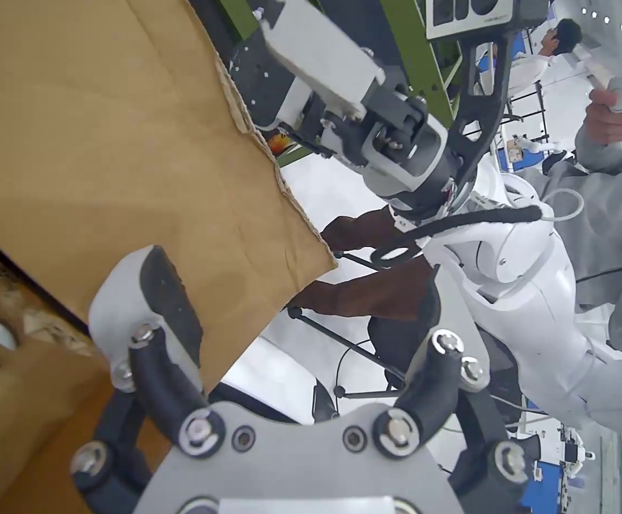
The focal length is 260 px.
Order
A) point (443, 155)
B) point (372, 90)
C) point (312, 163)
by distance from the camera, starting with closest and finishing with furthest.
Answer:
1. point (372, 90)
2. point (443, 155)
3. point (312, 163)

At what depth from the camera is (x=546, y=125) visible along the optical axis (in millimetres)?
3730

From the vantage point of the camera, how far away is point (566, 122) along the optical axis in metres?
3.58

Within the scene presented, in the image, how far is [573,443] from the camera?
117.60 inches

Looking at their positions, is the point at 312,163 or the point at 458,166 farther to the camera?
the point at 312,163

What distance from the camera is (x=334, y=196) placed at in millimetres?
1575

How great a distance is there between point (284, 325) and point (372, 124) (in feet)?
3.75

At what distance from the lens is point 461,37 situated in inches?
5.82

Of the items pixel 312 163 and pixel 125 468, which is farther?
pixel 312 163

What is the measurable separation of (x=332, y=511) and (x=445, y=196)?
0.19 metres

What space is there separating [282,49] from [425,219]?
5.97 inches

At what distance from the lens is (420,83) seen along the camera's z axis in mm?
505

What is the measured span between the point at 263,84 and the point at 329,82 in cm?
6.9

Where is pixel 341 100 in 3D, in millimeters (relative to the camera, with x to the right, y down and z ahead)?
(14, -73, 120)

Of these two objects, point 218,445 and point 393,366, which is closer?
point 218,445

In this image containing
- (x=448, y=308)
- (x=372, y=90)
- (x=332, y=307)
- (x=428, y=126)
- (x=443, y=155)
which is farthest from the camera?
(x=332, y=307)

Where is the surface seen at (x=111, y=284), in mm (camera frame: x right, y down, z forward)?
(-66, 9, 83)

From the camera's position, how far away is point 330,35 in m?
0.10

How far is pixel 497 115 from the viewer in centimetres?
15.6

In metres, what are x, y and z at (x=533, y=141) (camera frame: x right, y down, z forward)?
(3.245, -1.672, 3.691)

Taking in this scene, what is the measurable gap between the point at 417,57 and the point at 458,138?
433mm

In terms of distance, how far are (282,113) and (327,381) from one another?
140.4cm

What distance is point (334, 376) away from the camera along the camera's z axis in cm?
140.2
